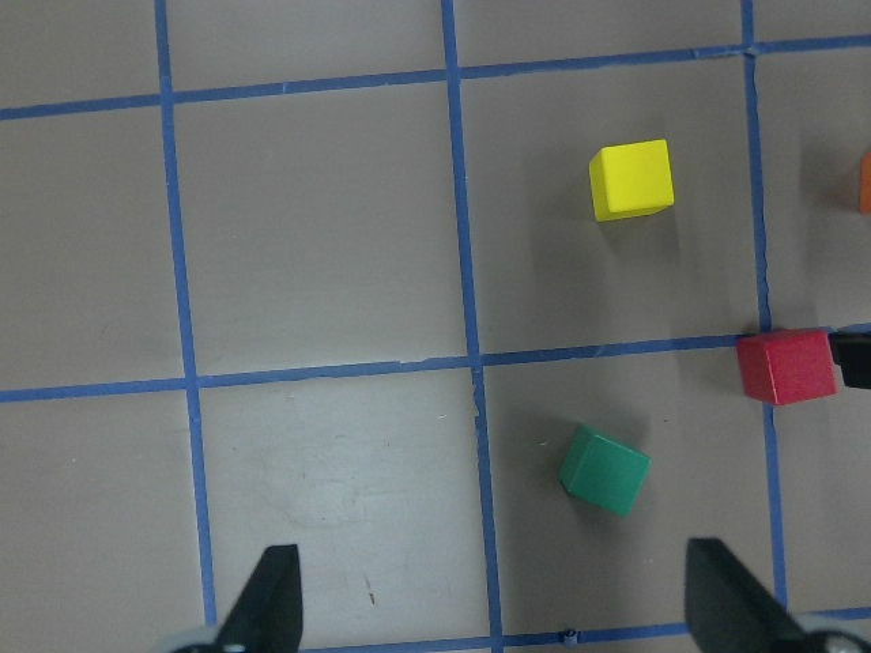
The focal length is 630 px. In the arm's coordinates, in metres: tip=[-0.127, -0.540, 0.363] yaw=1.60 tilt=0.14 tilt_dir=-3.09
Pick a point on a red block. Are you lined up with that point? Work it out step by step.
Red block: pixel (787, 367)
Going straight down, the gripper lands at: (460, 407)
Gap right in the image ≈ 0.245 m
Gap up in the image ≈ 0.029 m
Image right, in the arm's axes = (cos(yaw), sin(yaw)) = (cos(1.60), sin(1.60)) = (-0.029, 1.000)
Image up, in the arm's axes = (-sin(yaw), cos(yaw)) = (-1.000, -0.029)
Move = gap right × image right + gap up × image up = 0.245 × (-0.029, 1.000) + 0.029 × (-1.000, -0.029) = (-0.036, 0.244) m
Goal = tip + move = (-0.127, -0.540) + (-0.036, 0.244) = (-0.163, -0.296) m
Distance to move = √((-0.036)² + 0.244²) = 0.247 m
Lined up (within 0.02 m)? 0.247 ≥ 0.02, so no
